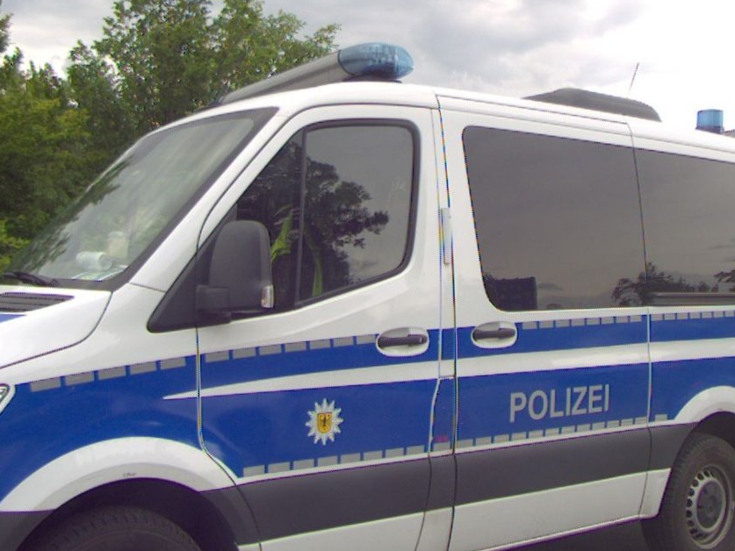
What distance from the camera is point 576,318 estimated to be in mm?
4118

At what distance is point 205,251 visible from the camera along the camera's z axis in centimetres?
493

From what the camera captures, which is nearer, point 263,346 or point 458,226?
point 263,346

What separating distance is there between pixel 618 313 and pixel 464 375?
1.07 meters

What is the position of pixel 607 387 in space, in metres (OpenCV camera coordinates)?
(1.13, 0.51, 4.15)

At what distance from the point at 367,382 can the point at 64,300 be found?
118 centimetres

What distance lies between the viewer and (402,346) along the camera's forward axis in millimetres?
3458

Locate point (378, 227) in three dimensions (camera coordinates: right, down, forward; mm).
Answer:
(41, -197, 3729)

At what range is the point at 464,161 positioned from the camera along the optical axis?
3.71 metres

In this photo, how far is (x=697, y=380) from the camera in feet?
15.1

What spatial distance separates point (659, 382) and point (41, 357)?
120 inches

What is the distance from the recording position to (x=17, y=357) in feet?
8.59

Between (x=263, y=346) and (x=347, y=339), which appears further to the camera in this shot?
(x=347, y=339)

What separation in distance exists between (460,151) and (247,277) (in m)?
1.73

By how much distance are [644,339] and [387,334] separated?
158 cm

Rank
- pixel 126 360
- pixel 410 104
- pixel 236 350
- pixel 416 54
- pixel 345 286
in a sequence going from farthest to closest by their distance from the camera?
pixel 416 54 > pixel 410 104 > pixel 345 286 > pixel 236 350 > pixel 126 360

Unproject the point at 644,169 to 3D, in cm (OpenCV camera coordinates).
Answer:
(137, -51, 438)

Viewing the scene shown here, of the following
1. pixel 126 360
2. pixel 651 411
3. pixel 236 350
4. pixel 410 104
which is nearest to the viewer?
pixel 126 360

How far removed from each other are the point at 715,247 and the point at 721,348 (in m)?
0.54

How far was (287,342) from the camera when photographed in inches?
124

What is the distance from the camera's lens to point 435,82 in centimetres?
373

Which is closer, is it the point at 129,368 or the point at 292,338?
the point at 129,368

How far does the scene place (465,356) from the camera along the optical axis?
364cm
